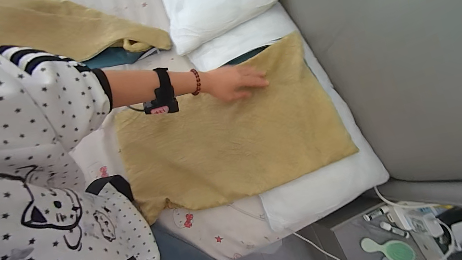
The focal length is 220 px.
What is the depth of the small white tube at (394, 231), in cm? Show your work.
Opposite edges: (379, 223), (409, 236)
Physical size ≈ 8.6 cm
Apparent size = √((409 − 379)² + (236 − 223)²) = 33 px
Depth = focal length × physical size / apparent size = 220 × 8.6 / 33 = 57.3 cm
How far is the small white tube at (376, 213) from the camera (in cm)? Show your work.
Opposite edges: (364, 219), (388, 207)
Physical size ≈ 7.3 cm
Apparent size = √((388 − 364)² + (219 − 207)²) = 27 px
Depth = focal length × physical size / apparent size = 220 × 7.3 / 27 = 59.5 cm
